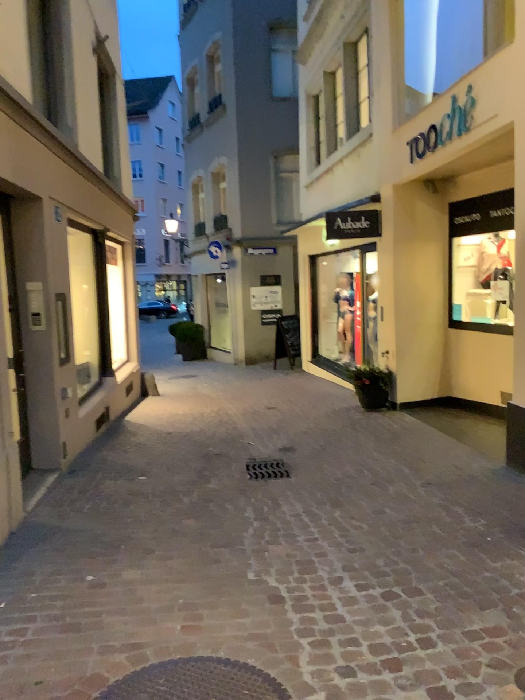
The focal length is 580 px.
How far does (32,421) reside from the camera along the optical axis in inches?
163

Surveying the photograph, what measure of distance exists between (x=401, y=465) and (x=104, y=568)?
102 inches

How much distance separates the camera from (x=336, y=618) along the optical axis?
2564 millimetres

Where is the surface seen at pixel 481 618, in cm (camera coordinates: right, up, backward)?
(95, -119, -251)

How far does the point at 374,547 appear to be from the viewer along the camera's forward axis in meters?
3.30

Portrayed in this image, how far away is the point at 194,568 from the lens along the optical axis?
3080 mm

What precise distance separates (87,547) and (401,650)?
6.25ft

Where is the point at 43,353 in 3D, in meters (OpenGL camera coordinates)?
(-1.57, -0.08, -4.19)

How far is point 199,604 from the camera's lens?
2705 mm

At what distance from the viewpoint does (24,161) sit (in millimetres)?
4379

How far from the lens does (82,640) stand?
2.42m

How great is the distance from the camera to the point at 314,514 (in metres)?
3.88

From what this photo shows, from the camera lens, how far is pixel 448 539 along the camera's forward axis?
3.36 metres

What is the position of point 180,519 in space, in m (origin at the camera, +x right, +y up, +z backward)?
(-0.53, -1.16, -3.80)

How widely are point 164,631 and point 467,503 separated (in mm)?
2277

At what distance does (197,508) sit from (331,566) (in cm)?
124
